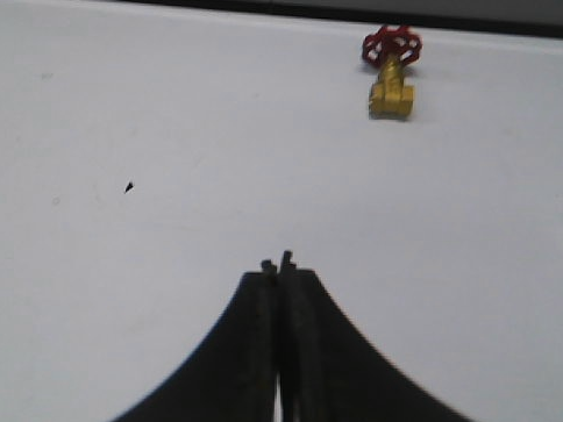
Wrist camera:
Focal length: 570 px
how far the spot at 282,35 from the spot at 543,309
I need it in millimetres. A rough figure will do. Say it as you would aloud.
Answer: three hundred thirty-three millimetres
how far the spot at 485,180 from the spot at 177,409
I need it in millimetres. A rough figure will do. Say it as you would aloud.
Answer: four hundred fourteen millimetres
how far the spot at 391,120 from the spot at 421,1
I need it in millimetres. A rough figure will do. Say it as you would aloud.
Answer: one hundred forty-eight millimetres
